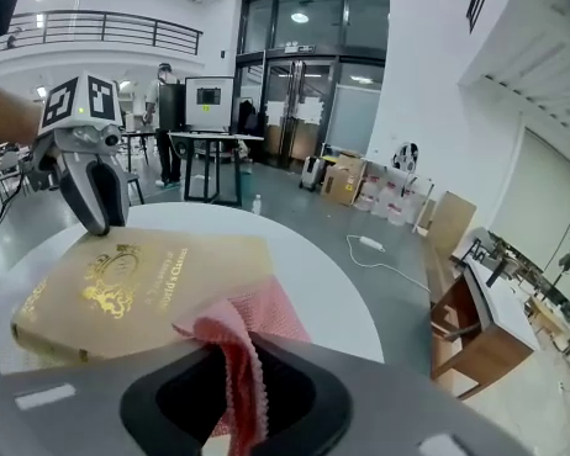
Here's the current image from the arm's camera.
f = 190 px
Query: Depth of pixel (94, 147) from the viewer?
Result: 14 cm
Query: Depth of pixel (286, 116) from the viewer?
Result: 396 cm
Query: Depth of pixel (316, 123) from the viewer?
Result: 377 cm
Query: Depth of pixel (358, 199) from the viewer?
Result: 316 cm
